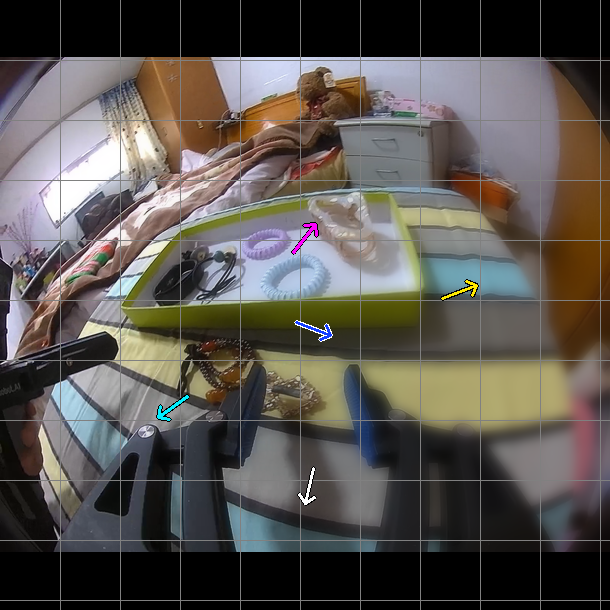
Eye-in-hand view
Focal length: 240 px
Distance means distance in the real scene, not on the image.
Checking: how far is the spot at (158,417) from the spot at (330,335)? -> Around 14.3 centimetres, point to point.
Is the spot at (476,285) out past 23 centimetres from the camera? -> nope
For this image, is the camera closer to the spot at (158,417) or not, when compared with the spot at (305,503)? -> nope
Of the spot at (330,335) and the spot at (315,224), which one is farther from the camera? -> The spot at (315,224), it's more distant.
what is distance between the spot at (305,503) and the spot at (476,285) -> Close to 19.0 centimetres.
